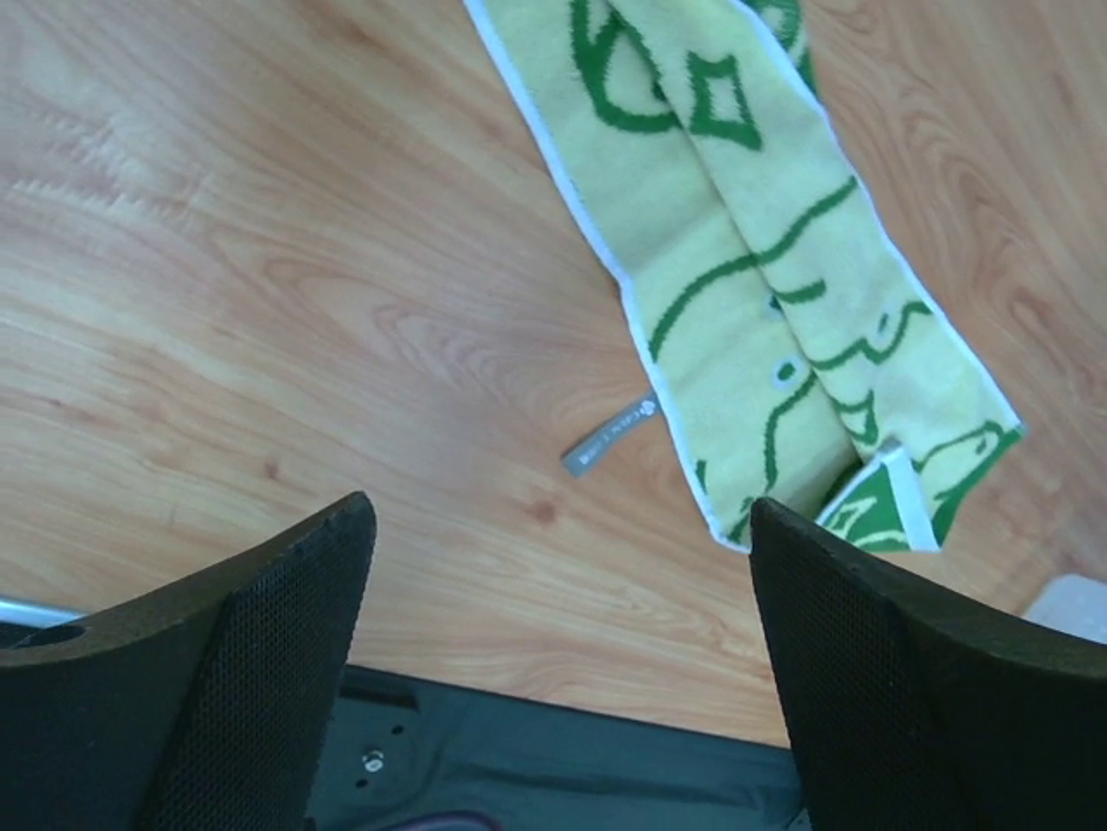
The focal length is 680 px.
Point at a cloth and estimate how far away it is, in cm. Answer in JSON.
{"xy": [793, 338], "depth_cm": 35.2}
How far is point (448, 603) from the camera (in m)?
0.35
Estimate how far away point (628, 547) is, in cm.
37.8
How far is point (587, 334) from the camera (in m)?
0.31
